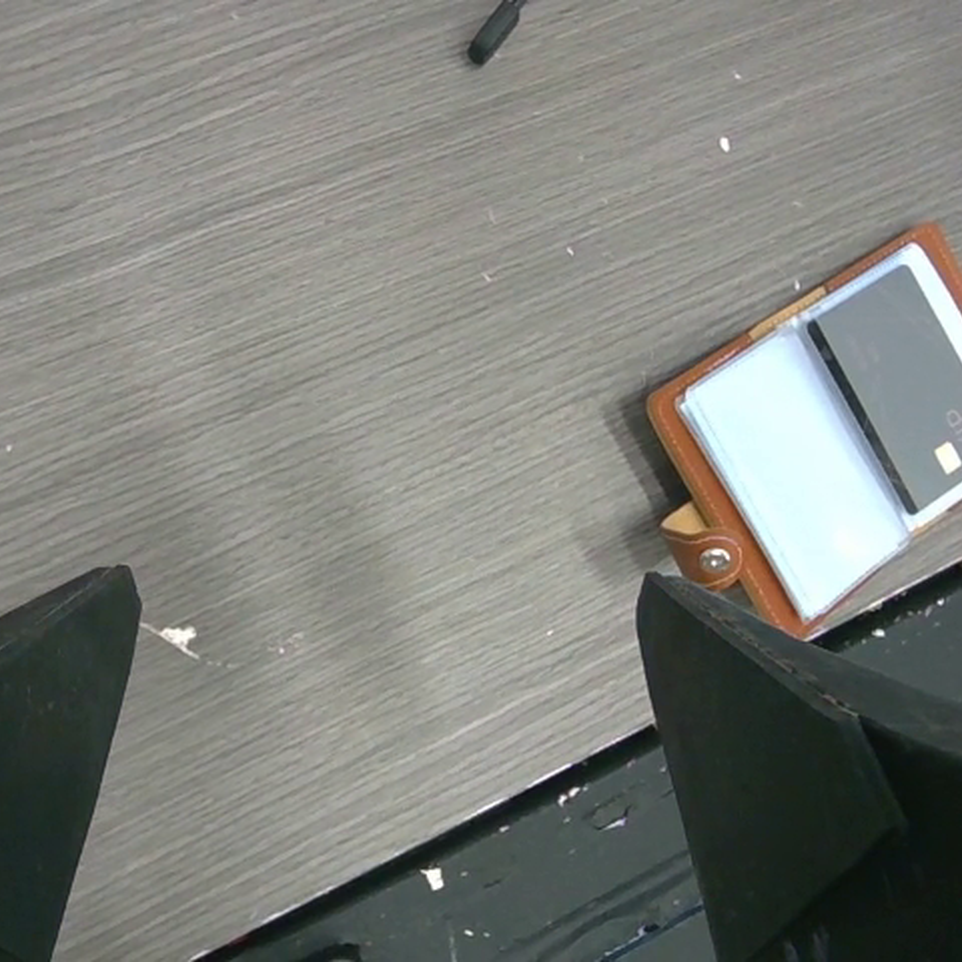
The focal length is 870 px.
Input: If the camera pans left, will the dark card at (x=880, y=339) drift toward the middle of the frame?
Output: no
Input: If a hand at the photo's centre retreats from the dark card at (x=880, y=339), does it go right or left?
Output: left
